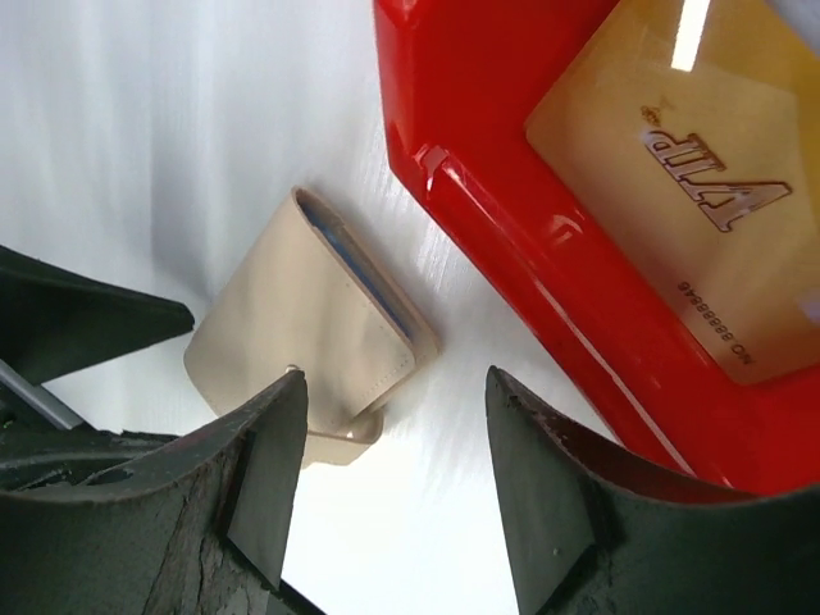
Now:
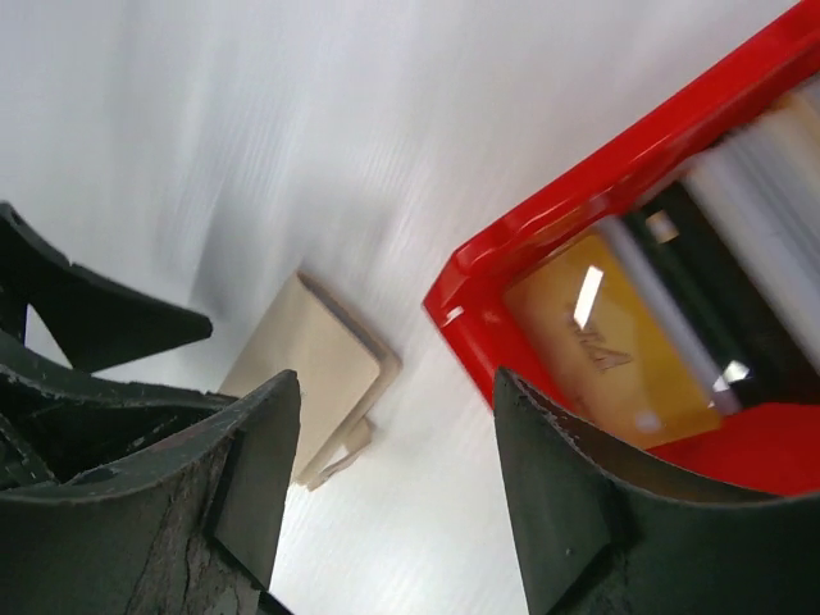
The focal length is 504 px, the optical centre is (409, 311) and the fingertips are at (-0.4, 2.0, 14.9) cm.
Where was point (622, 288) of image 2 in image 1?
[759, 36]
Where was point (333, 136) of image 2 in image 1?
out of view
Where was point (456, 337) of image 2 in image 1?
[454, 212]
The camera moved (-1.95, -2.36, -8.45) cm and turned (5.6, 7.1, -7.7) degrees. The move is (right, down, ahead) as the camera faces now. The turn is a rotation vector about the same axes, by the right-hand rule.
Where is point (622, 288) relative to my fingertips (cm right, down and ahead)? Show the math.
In image 1: (759, 36)
Lens distortion: small
Without the rotation = (759, 36) rotated by (-5.6, -7.1, 7.7) degrees = (688, 153)
Shift in y = 153 - 288 = -135 px
Pixels from centre = 153 - 311 = -158 px
Depth = (focal length * move down - pixels from centre * move ahead) / shift = (504 * (-2.36) - (-158) * (-8.45)) / (-135) = (-1189.44 - 1335.1) / (-135) = -2524.54 / (-135) = 18.7 cm
Right of the camera = (x - centre x) * depth / focal length = (622 - 409) * 18.7 / 504 = 7.9 cm
Down from the camera = (y - centre y) * depth / focal length = (288 - 311) * 18.7 / 504 = -0.9 cm
Offset = (right, down, depth) - fingertips = (7.9, -0.9, 18.7) - (-0.4, 2.0, 14.9) = (8.3, -2.9, 3.8) cm
Between the fingers? no
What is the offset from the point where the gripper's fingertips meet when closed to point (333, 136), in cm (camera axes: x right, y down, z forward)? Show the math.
In image 1: out of view, so can't triangulate
Estimated depth: about 26.2 cm
Right of the camera = (x - centre x) * depth / focal length = (333 - 409) * 26.2 / 504 = -4.0 cm
Down from the camera = (y - centre y) * depth / focal length = (136 - 311) * 26.2 / 504 = -9.1 cm
Offset = (right, down, depth) - fingertips = (-4.0, -9.1, 26.2) - (-0.4, 2.0, 14.9) = (-3.6, -11.1, 11.3) cm
Between the fingers? no
